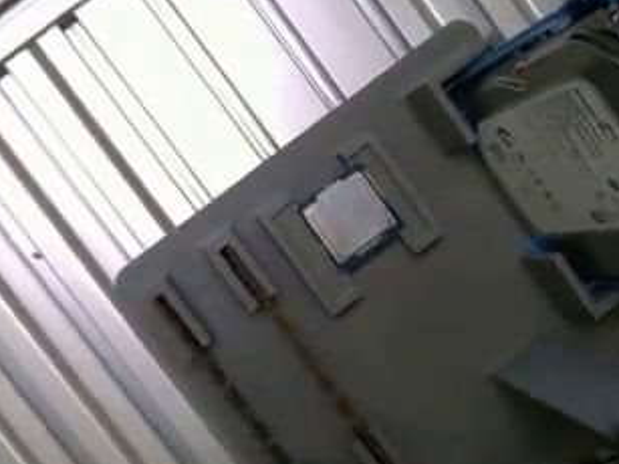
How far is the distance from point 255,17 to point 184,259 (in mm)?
117

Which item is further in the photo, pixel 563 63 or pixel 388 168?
pixel 388 168

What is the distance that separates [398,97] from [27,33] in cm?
17.3

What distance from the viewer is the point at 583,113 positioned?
0.276 metres

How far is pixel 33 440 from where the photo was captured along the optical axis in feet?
1.187

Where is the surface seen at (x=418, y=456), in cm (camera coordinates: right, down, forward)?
(5.1, 10.6, 37.5)

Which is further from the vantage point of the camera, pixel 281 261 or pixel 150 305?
pixel 281 261

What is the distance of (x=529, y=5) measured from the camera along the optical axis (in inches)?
15.42

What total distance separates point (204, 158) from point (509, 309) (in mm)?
159

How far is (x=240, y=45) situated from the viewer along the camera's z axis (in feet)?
1.229

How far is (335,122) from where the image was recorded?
37.3 cm

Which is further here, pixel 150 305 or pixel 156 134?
pixel 156 134

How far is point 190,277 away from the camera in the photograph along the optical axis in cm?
36.1

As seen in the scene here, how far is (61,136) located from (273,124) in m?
0.099

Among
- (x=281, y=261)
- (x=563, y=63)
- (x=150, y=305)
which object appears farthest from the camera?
(x=281, y=261)

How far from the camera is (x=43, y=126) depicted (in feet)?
1.192

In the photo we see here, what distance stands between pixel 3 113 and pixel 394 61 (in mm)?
184

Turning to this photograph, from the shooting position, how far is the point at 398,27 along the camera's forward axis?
0.384m

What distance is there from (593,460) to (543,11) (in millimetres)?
215

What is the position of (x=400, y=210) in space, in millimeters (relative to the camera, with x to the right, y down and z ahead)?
(40, -9, 368)

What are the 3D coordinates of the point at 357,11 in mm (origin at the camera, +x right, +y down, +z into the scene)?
(22, -103, 381)

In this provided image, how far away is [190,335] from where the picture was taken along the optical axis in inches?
13.52

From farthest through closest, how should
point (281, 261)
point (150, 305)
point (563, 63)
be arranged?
point (281, 261)
point (150, 305)
point (563, 63)
